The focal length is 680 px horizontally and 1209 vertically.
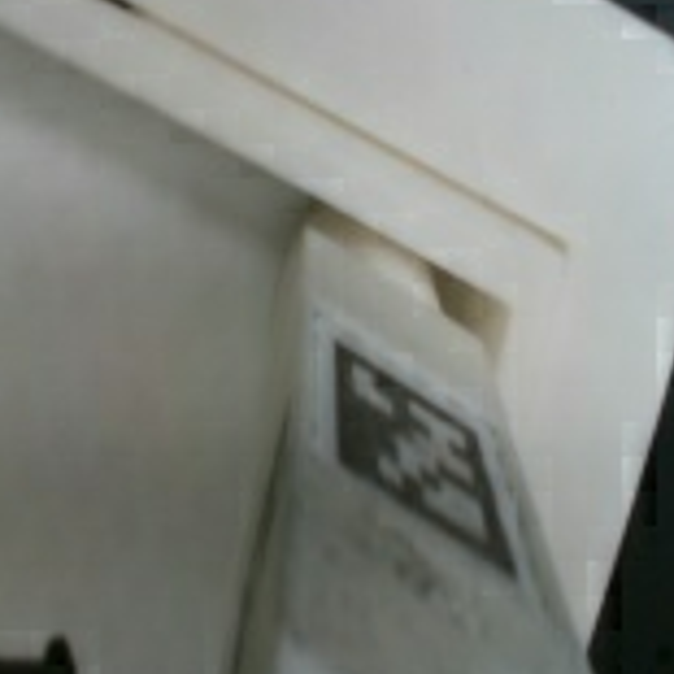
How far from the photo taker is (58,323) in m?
0.138

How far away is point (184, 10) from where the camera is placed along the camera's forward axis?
10.1 centimetres

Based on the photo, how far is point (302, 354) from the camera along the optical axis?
84 millimetres

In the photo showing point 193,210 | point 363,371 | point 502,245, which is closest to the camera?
point 363,371

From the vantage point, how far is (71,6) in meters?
0.101

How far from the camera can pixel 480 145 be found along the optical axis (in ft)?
0.347

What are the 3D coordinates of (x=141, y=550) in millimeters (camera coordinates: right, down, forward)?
(-42, 26, 148)

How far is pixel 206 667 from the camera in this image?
154 mm

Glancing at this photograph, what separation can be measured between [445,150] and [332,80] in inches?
0.72

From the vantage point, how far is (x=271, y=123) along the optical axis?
0.344 ft

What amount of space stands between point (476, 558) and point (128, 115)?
0.087 m

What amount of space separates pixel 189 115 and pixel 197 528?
60 millimetres

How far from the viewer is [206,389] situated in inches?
5.53

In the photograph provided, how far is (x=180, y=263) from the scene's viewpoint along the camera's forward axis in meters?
0.135

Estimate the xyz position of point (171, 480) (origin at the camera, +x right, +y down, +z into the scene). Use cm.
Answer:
(-3.5, 1.7, 14.5)

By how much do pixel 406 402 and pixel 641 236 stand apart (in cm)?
4.6

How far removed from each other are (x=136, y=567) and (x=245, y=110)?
0.072 m

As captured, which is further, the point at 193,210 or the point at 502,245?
the point at 193,210

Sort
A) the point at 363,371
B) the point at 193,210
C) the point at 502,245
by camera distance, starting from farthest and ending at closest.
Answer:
1. the point at 193,210
2. the point at 502,245
3. the point at 363,371

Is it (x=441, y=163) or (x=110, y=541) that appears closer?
(x=441, y=163)

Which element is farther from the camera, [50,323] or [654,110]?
[50,323]

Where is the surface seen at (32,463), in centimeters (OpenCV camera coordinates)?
(-6.4, 1.5, 14.4)

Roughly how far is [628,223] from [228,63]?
6.3cm
